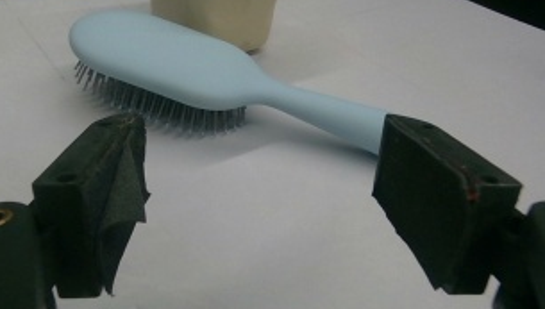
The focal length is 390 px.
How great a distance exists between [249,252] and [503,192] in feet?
0.402

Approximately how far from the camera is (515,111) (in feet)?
1.097

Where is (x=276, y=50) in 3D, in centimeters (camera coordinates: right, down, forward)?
(0.2, -9.0, 34.2)

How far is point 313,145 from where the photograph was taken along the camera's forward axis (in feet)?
0.823

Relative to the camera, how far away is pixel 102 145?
86 mm

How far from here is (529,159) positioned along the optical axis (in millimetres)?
284

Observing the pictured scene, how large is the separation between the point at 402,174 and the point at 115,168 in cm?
7.0

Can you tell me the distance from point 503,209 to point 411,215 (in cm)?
2.1

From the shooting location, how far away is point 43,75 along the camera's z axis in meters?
0.254

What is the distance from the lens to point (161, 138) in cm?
22.9

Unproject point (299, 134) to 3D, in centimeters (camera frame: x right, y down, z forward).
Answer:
(1.7, -1.3, 25.7)

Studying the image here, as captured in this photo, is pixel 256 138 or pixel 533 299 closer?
pixel 533 299

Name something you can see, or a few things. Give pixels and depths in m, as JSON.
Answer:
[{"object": "slim handle", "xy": [327, 113], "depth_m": 0.234}]

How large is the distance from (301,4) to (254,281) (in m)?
0.350

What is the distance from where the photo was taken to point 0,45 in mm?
272

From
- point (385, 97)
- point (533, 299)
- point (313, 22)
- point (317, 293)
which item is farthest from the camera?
point (313, 22)

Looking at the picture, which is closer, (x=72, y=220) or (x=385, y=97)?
(x=72, y=220)

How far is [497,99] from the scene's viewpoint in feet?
1.139
